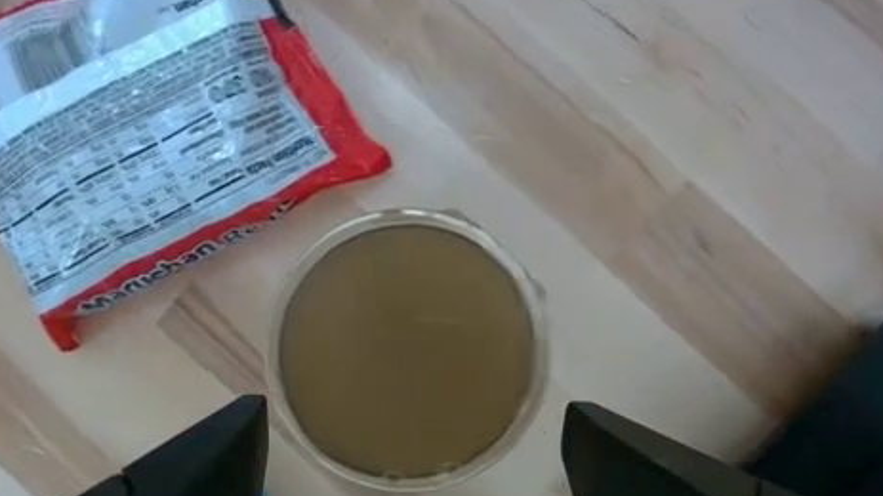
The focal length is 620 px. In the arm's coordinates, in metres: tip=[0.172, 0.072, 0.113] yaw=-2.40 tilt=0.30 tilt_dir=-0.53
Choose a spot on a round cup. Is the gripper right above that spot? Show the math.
Round cup: pixel (409, 348)
Spot straight below the gripper: (420, 405)
Gap right in the image ≈ -0.003 m
Gap up in the image ≈ 0.012 m
Image right, in the arm's axes = (cos(yaw), sin(yaw)) = (cos(-2.40), sin(-2.40)) = (-0.737, -0.675)
Image up, in the arm's axes = (-sin(yaw), cos(yaw)) = (0.675, -0.737)
Move = gap right × image right + gap up × image up = -0.003 × (-0.737, -0.675) + 0.012 × (0.675, -0.737) = (0.010, -0.007) m
Goal = tip + move = (0.172, 0.072) + (0.010, -0.007) = (0.182, 0.065) m
Distance to move = √(0.010² + (-0.007)²) = 0.012 m
Lined up (within 0.02 m)? 0.012 < 0.02, so yes
